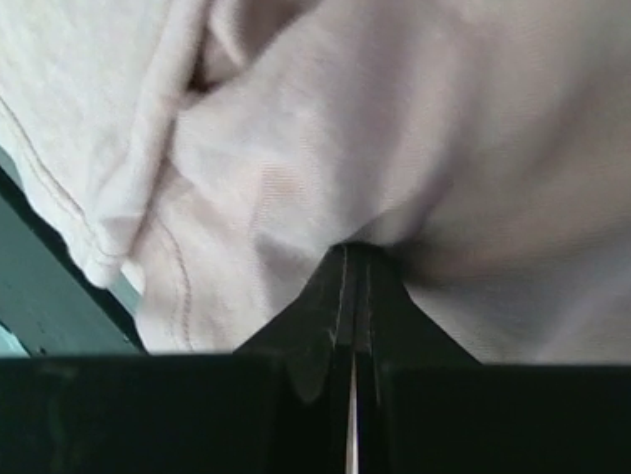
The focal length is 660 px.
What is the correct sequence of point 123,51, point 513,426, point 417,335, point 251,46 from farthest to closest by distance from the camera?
point 123,51, point 251,46, point 417,335, point 513,426

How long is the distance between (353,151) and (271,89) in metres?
0.018

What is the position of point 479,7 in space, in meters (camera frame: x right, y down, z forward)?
(0.024, -0.034, 0.092)

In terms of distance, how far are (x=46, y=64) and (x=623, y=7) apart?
14.6 centimetres

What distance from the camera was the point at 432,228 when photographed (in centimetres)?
12.4

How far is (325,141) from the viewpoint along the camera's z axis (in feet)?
0.370

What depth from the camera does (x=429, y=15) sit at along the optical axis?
0.097 m

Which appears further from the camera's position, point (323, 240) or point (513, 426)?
point (323, 240)

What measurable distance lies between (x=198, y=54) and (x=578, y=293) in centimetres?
8.3

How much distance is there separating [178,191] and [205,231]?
0.040 feet

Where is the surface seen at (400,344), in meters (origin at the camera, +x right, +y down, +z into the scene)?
(0.011, 0.014, 0.087)

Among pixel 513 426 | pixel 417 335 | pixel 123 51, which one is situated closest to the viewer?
pixel 513 426

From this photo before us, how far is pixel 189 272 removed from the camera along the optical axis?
18.4 centimetres

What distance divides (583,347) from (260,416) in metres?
0.103

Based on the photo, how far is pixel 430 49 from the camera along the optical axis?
0.328 feet

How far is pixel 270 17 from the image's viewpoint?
0.113 metres

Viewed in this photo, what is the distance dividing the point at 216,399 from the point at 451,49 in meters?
0.078

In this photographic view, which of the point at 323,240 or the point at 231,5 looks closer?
the point at 231,5

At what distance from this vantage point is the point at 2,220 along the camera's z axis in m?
0.279

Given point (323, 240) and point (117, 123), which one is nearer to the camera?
point (323, 240)

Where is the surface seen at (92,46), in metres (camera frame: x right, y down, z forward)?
(-0.053, -0.046, 0.158)

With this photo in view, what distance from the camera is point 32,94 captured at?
18.7 cm

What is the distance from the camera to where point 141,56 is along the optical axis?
0.138 meters
